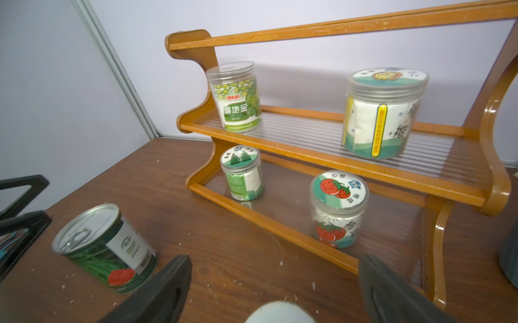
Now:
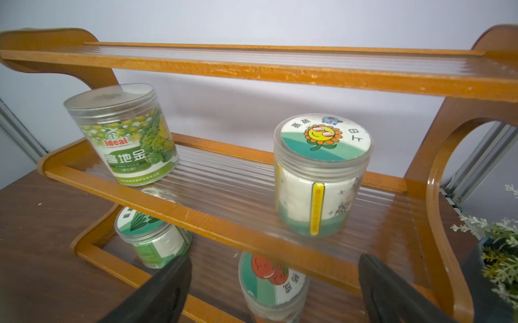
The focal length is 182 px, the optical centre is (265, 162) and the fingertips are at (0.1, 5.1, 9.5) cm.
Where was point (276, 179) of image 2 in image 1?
[346, 113]
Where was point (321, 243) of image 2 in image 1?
[381, 161]
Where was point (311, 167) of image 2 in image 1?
[378, 91]
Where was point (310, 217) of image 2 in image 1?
[373, 138]
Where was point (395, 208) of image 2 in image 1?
[452, 146]
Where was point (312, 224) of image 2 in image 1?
[374, 145]
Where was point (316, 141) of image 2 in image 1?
[381, 79]
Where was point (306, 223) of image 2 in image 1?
[369, 144]
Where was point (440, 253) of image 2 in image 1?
[487, 159]
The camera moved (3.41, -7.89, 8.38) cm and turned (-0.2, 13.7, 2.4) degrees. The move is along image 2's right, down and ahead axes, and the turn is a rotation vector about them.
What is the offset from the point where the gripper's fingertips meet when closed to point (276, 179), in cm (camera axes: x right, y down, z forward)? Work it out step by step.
Match in image 1: (346, 113)
Lens distortion: small
Without the rotation = (346, 113) rotated by (0.2, -13.7, -2.4) degrees = (296, 114)
Parallax in y = 114 - 179 = -65 px
Pixels from centre = 114 - 162 = -48 px
Depth = (focal length × move down - pixels from centre × move ahead) / parallax = (182 × (-7.89) - (-48) × 8.38) / (-65) = (-1435.98 - (-402.24)) / (-65) = -1033.74 / (-65) = 15.9 cm
Right of the camera = (x - centre x) × depth / focal length = (276 - 265) × 15.9 / 182 = 1.0 cm
Down from the camera = (y - centre y) × depth / focal length = (179 - 162) × 15.9 / 182 = 1.5 cm
From the fingertips = (right, down, depth) - fingertips = (1.0, 1.5, 15.9) - (0.1, 5.1, 9.5) = (0.9, -3.6, 6.4) cm
Between the fingers? no
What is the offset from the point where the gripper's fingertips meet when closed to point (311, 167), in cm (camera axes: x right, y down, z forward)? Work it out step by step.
Match in image 1: (378, 91)
Lens distortion: small, but non-square pixels can throw off triangulation
Depth by eye ≈ 13.6 cm
Right of the camera = (x - centre x) × depth / focal length = (311 - 265) × 13.6 / 182 = 3.4 cm
Down from the camera = (y - centre y) × depth / focal length = (167 - 162) × 13.6 / 182 = 0.4 cm
From the fingertips = (right, down, depth) - fingertips = (3.4, 0.4, 13.6) - (0.1, 5.1, 9.5) = (3.3, -4.7, 4.1) cm
Between the fingers? no
